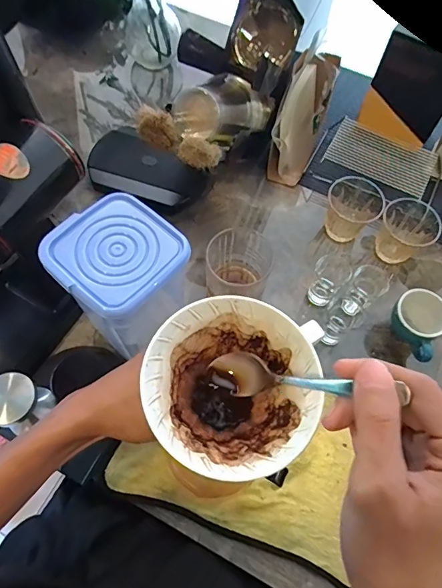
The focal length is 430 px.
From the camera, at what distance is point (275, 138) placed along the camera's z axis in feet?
2.102

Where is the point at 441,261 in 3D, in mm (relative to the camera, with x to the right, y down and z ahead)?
(320, -47, 617)

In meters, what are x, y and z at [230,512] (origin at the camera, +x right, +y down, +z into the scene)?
(0.010, 0.234, 0.455)

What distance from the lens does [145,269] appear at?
1.234 feet

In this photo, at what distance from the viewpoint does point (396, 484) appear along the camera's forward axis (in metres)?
0.185

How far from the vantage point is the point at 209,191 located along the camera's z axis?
0.649 m

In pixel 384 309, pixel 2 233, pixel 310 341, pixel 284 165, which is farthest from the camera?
pixel 284 165

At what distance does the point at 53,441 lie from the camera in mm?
306

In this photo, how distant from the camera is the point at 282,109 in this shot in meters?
0.618

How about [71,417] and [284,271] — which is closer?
[71,417]

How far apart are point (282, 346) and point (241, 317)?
3.5 cm

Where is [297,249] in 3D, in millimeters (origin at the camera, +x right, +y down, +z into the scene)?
(112, -66, 624)

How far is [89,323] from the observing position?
1.826 ft

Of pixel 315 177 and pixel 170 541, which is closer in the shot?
pixel 170 541

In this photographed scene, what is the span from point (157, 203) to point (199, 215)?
6.4cm

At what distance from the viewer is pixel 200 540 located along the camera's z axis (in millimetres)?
450

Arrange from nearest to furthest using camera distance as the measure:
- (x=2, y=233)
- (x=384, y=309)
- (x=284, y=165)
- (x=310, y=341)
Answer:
(x=310, y=341) → (x=2, y=233) → (x=384, y=309) → (x=284, y=165)

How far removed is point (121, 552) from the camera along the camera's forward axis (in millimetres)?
383

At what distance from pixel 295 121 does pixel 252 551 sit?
0.565 metres

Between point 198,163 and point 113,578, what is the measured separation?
41.0cm

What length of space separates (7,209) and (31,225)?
0.033 meters

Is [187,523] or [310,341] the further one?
[187,523]

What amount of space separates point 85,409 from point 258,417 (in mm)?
127
